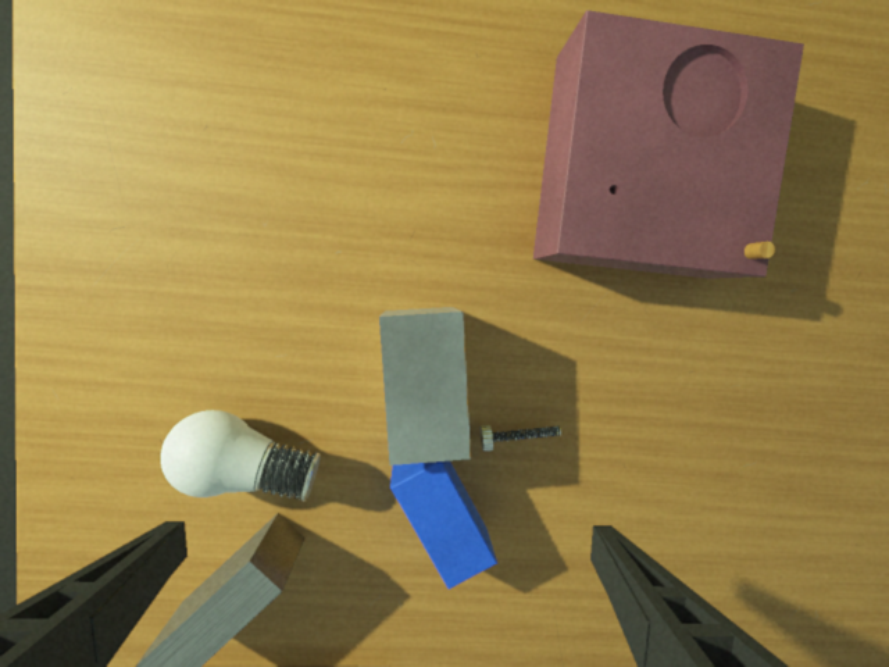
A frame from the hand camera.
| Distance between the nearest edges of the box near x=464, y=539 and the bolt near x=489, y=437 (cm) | 2.0 |
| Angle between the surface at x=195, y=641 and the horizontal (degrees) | 0 |
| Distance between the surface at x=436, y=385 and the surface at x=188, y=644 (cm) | 17.2 |
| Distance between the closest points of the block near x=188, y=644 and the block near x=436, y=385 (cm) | 8.0 |
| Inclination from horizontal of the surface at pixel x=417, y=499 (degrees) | 0 |
